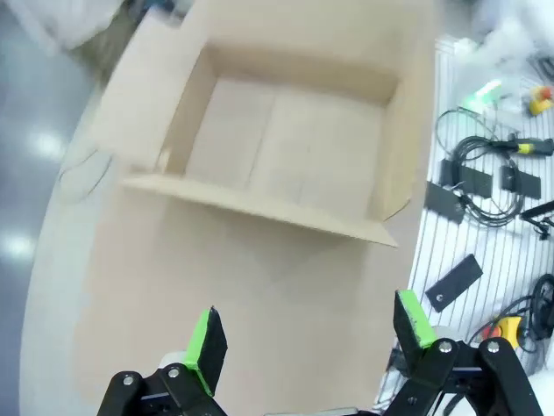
Input: Checking: how far is the spot at (129, 258) from my camera right now (cm)?
Output: About 54.8 cm.
Input: From the camera's viewpoint, is the spot at (188, 105) closer in than the spot at (454, 182)? (yes/no)
Output: yes
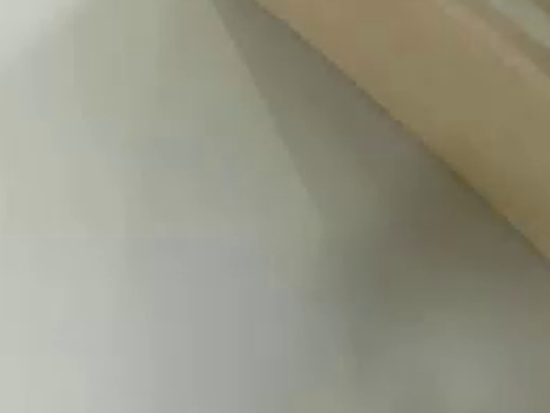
Input: Checking: how far is the spot at (9, 357) from my camera right now (cm)?
Output: About 25.1 cm.
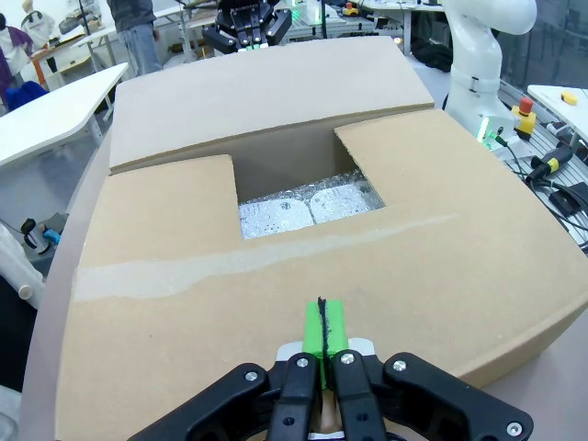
Input: Checking: how far is the spot at (443, 410) from my camera right now (cm)?
Output: About 7.9 cm.
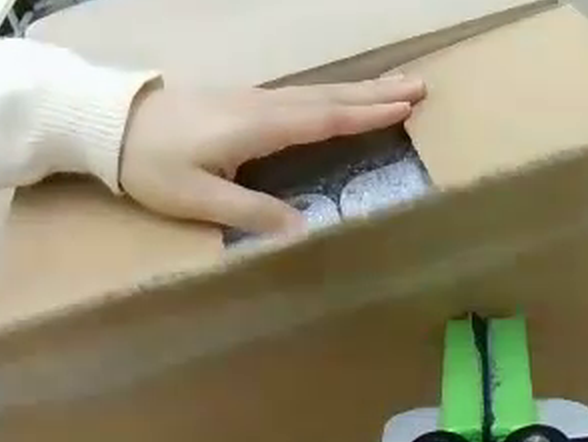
Input: Checking: how far is the spot at (125, 23) from my camera right now (cm)?
Output: About 45.0 cm.
